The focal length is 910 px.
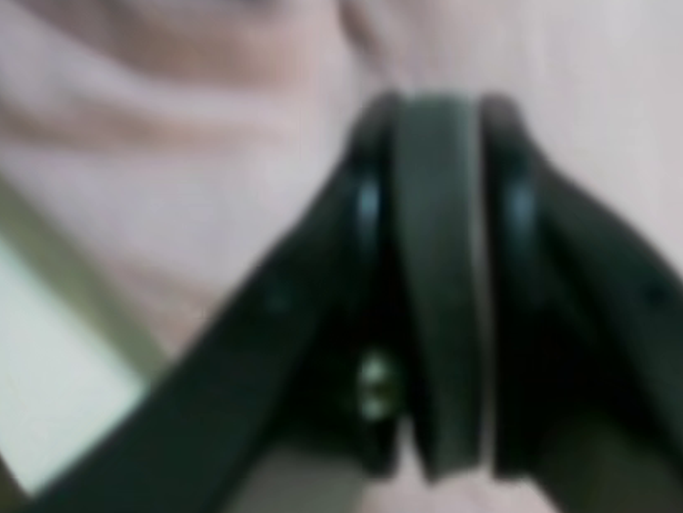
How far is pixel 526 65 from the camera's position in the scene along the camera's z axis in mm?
210

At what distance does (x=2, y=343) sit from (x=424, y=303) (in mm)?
160

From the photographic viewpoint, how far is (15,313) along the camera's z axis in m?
0.226

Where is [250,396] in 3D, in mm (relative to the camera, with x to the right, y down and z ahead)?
(-7, 11, 75)

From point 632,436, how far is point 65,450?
182 mm

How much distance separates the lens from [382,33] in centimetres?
20.1

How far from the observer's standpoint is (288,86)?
0.200 meters

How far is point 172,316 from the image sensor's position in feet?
0.679

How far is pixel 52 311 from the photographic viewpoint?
225mm

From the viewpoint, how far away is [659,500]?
0.221ft

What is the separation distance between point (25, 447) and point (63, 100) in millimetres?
86

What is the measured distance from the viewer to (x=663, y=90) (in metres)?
0.212

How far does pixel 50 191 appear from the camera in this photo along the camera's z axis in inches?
8.01

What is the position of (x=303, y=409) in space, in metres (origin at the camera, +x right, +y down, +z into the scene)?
(-0.003, 0.013, 0.080)

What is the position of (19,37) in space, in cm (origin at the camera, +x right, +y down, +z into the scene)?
(-6.4, -4.5, 19.4)
